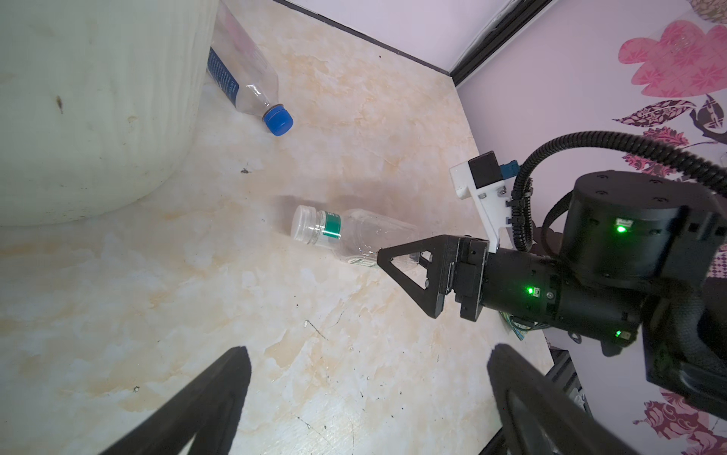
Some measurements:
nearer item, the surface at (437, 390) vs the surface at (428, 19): the surface at (437, 390)
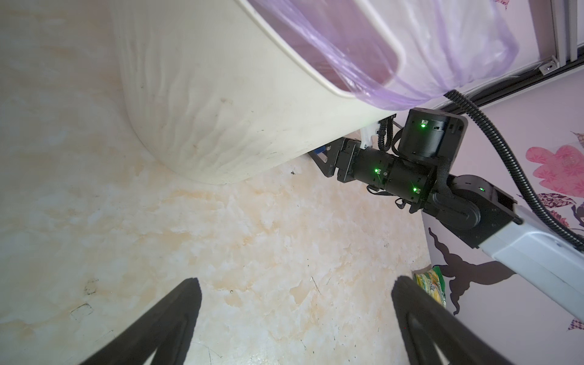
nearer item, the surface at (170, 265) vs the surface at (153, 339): the surface at (153, 339)
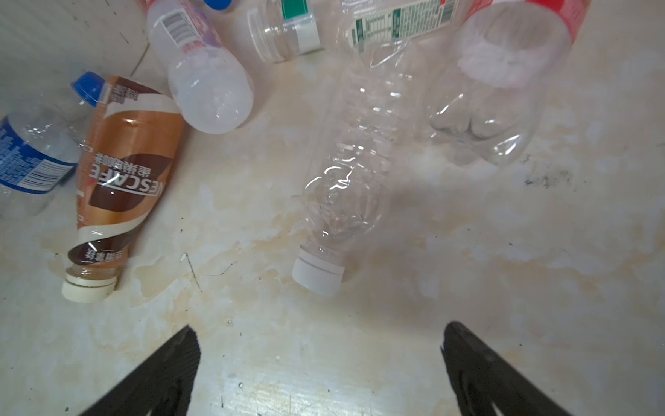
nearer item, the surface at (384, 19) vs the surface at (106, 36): the surface at (384, 19)
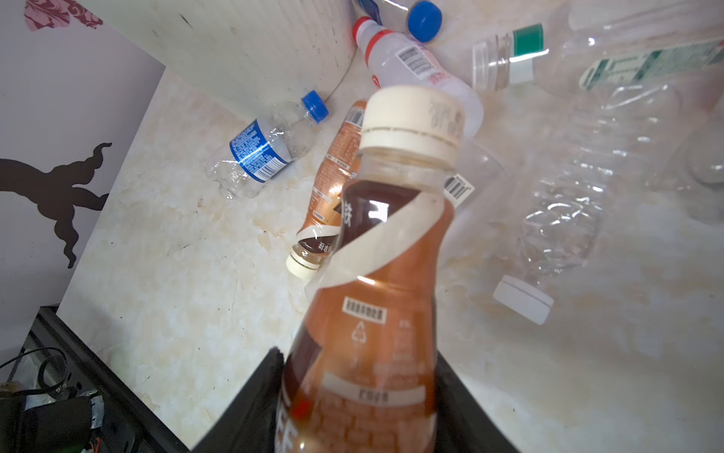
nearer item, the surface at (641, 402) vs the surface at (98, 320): the surface at (641, 402)
